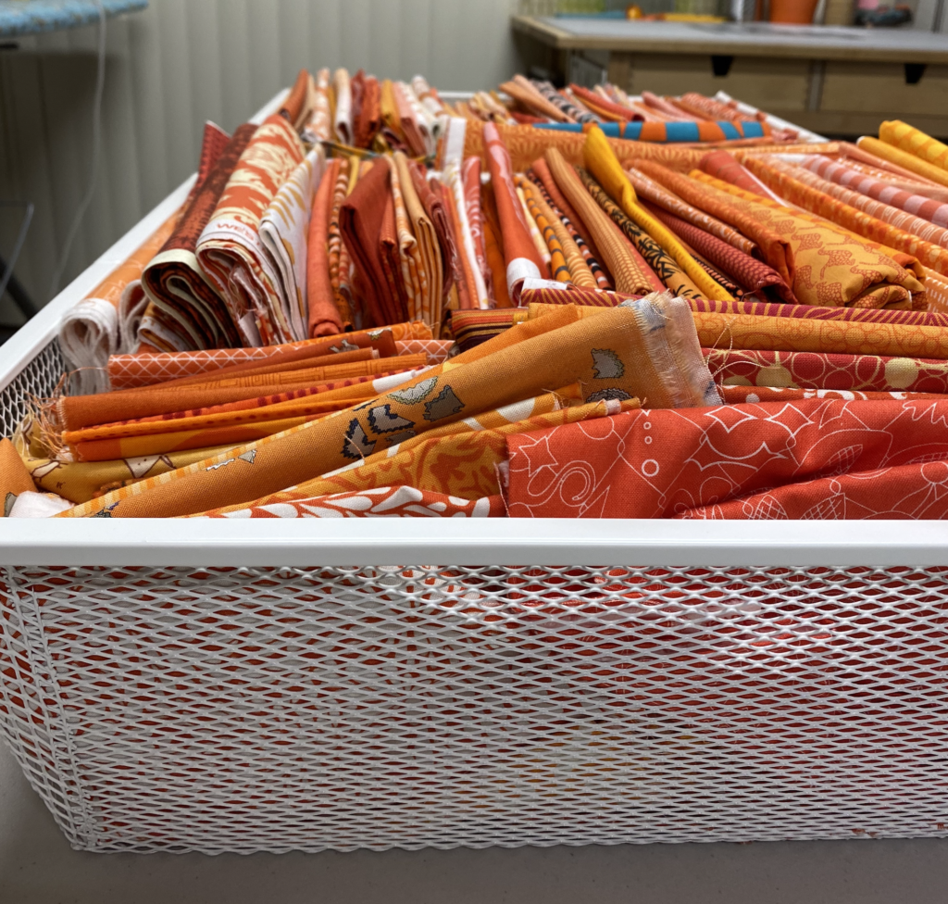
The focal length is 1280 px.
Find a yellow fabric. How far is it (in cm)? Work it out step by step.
Location: (642, 217)
Endpoints: (587, 134), (717, 300)
Apparent span = √((717 - 587)² + (300 - 134)²) = 211 px
Physical span ≈ 13.0 cm
Distance from the camera = focal length · physical span / apparent span = 1280 · 13.0 / 211 = 78.9 cm
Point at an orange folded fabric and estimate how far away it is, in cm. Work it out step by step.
Location: (319, 262)
Endpoints: (319, 336), (330, 161)
Apparent span = √((330 - 319)² + (336 - 161)²) = 175 px
Physical span ≈ 9.5 cm
Distance from the camera = focal length · physical span / apparent span = 1280 · 9.5 / 175 = 69.5 cm
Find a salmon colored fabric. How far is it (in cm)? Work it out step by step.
Location: (448, 399)
Endpoints: (74, 513), (690, 328)
Apparent span = √((690 - 74)² + (513 - 328)²) = 643 px
Physical span ≈ 27.3 cm
Distance from the camera = focal length · physical span / apparent span = 1280 · 27.3 / 643 = 54.3 cm
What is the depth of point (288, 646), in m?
0.52
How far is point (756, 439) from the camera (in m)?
0.54
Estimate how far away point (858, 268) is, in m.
0.63
